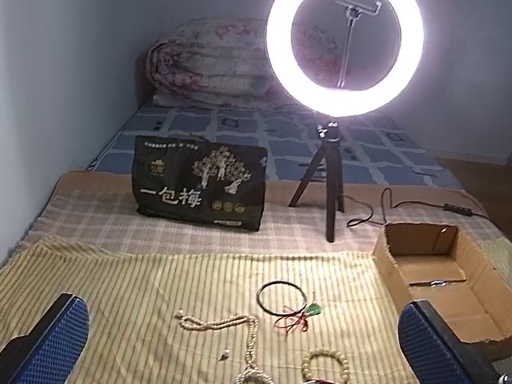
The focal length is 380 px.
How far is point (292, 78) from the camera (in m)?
0.56
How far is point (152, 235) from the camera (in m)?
0.62
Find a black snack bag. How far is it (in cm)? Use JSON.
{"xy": [195, 180], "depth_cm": 64.5}
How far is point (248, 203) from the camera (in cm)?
64.1
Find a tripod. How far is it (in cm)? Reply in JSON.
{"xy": [328, 153], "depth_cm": 63.9}
